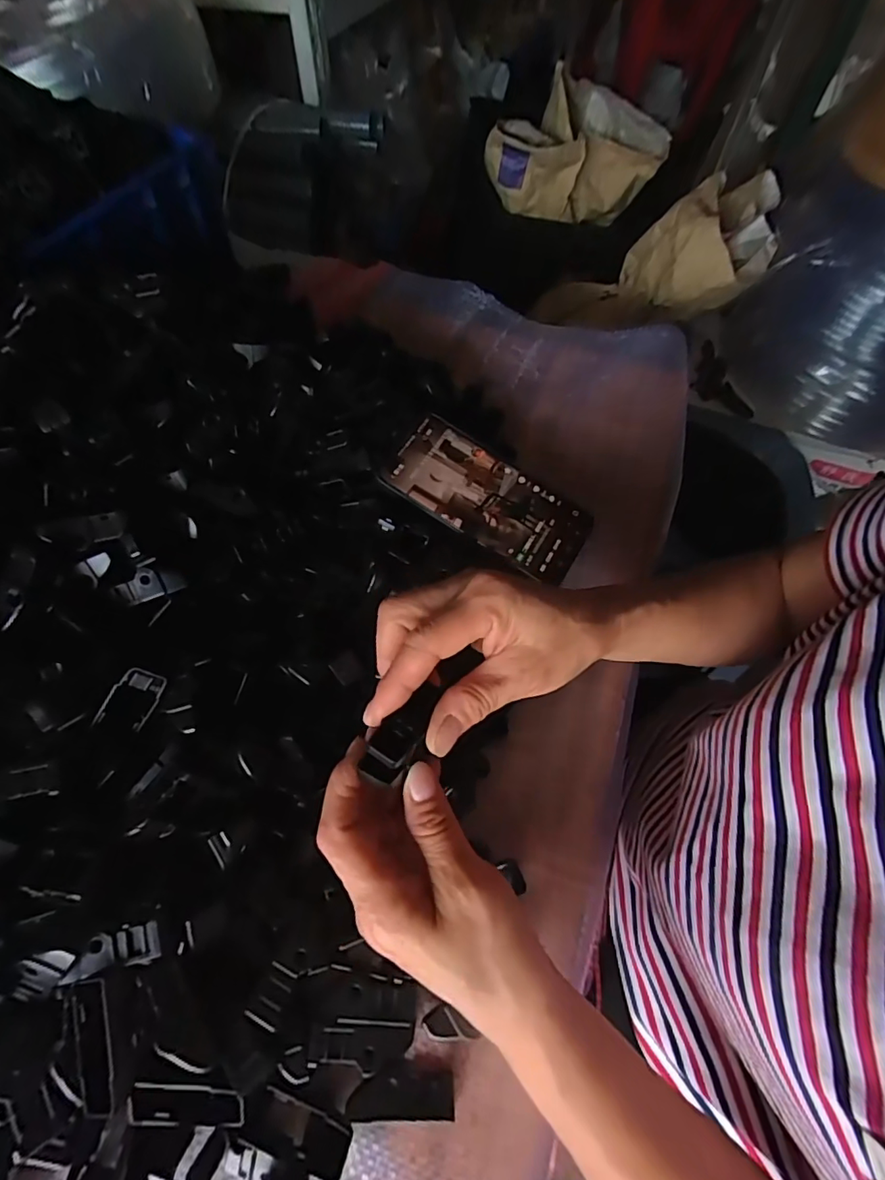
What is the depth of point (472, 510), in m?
0.403
